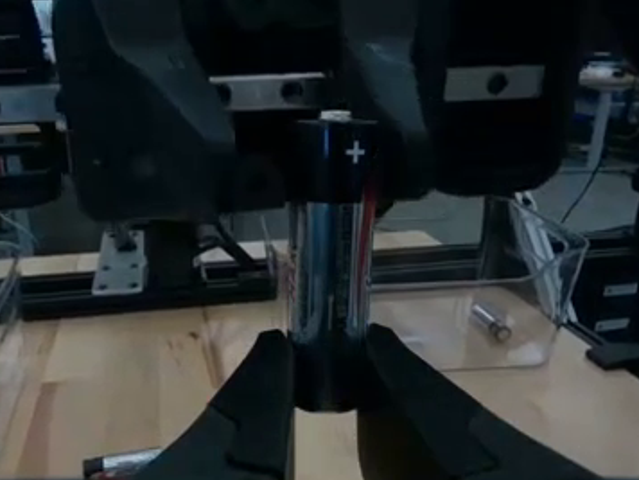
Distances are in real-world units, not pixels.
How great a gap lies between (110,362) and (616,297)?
22.82 inches

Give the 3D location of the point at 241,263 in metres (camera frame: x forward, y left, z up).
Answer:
(0.637, 0.087, -0.026)

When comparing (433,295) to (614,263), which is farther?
(614,263)

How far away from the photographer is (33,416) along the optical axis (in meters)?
0.402

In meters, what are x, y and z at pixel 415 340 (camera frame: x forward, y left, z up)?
(0.528, -0.085, -0.090)

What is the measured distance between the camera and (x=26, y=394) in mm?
425

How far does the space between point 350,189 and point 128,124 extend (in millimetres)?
70

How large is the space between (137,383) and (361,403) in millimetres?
394

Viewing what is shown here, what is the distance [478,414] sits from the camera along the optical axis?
7.3cm

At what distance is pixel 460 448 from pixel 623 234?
78.8 cm

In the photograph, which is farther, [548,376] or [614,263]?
[614,263]

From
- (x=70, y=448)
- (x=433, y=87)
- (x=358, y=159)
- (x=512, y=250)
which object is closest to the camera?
(x=358, y=159)

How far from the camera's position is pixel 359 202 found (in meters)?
0.094

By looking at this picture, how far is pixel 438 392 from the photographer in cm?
7.9

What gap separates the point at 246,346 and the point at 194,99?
0.425 metres

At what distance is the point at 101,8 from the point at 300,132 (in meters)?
0.070

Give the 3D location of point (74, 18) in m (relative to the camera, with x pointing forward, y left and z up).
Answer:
(0.131, 0.057, 0.051)

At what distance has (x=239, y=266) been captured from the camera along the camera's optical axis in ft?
2.094

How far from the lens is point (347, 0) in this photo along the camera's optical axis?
143 millimetres

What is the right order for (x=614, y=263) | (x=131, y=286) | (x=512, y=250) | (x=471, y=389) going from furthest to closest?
(x=614, y=263), (x=512, y=250), (x=131, y=286), (x=471, y=389)

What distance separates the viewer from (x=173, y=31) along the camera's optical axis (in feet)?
0.437

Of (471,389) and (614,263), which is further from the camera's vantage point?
(614,263)

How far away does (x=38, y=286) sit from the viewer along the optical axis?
22.82 inches
